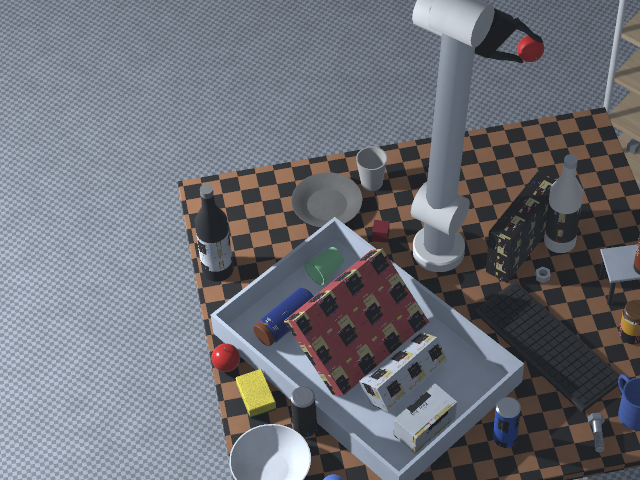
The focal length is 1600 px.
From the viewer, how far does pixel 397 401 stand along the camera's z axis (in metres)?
3.558

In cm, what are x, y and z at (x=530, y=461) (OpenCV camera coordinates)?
(45.9, 48.3, 350.1)

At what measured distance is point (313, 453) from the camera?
3.532 meters

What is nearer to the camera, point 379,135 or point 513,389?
point 513,389

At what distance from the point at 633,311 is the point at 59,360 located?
72.57 inches

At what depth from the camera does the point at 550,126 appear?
409.3 cm

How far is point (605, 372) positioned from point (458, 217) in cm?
48.5

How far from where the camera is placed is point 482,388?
3.616 m

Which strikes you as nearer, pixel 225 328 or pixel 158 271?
pixel 225 328

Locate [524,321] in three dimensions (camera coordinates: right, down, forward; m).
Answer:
(0.473, 0.188, 3.711)

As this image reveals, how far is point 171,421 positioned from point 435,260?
1.133 m

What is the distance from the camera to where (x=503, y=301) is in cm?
374.7

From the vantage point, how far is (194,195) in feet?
13.109

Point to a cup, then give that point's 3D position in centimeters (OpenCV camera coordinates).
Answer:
(371,167), at (12.8, -18.0, 399.4)

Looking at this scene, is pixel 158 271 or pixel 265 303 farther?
pixel 158 271

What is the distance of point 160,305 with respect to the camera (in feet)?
15.795

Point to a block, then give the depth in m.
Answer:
(380, 231), 3.858 m

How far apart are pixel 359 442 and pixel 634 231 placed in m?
0.916

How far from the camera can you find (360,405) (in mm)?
3600
